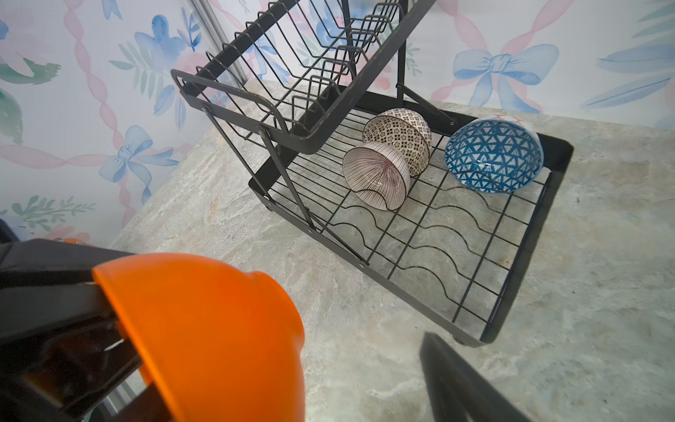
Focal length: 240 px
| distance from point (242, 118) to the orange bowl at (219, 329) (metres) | 0.195 |
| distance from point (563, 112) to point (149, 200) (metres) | 0.879 |
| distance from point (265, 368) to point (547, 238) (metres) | 0.422 |
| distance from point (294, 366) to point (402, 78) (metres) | 0.422 |
